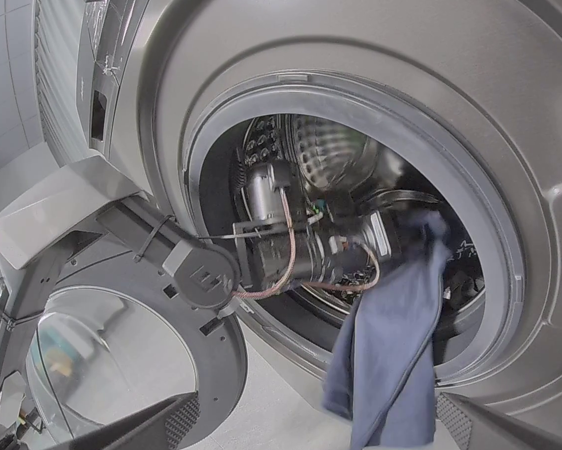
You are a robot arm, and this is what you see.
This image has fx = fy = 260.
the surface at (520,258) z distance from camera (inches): 3.7
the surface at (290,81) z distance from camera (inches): 5.2
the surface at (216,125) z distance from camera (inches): 7.2
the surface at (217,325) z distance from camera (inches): 13.8
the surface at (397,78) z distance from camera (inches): 4.0
